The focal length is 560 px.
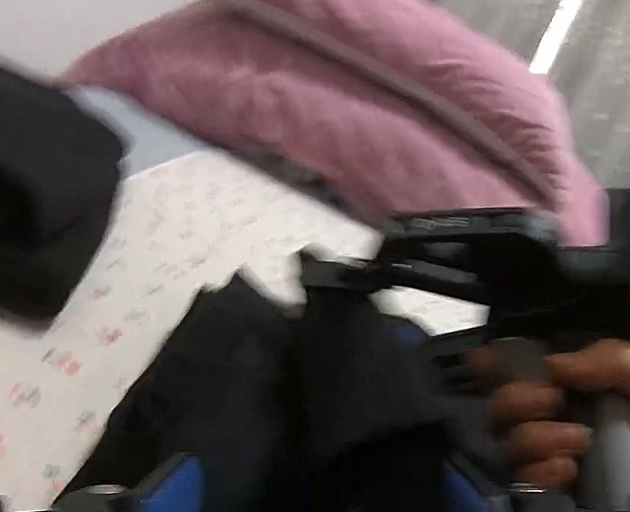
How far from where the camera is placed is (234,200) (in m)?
0.577

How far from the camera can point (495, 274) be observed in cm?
22.6

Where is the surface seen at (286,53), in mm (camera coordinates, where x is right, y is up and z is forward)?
(-39, 278, 732)

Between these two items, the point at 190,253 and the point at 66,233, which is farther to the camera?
the point at 190,253

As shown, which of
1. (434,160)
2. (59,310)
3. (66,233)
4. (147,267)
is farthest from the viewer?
(434,160)

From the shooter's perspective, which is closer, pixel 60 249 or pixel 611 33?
pixel 60 249

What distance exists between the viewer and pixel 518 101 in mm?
709

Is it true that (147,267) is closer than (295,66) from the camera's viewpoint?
Yes

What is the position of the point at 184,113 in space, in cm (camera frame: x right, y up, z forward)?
(-17.1, 19.0, 71.3)

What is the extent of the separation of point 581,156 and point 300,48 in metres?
1.929

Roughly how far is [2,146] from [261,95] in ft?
1.575

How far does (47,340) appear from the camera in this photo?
24.0 centimetres

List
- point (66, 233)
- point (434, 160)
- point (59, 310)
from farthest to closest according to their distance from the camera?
point (434, 160) → point (66, 233) → point (59, 310)

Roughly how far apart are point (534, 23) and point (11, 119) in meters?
2.372

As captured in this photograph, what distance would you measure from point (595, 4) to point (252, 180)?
2.180 meters

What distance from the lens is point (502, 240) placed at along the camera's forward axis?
210 millimetres

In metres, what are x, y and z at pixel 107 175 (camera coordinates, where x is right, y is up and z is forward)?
(-0.142, 0.058, 0.366)

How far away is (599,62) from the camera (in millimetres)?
2139

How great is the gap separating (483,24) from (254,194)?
2004 mm

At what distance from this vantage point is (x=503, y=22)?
2191mm

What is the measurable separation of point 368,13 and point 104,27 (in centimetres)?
105.9

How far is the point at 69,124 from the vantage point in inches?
14.63

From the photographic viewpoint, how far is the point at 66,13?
1269mm
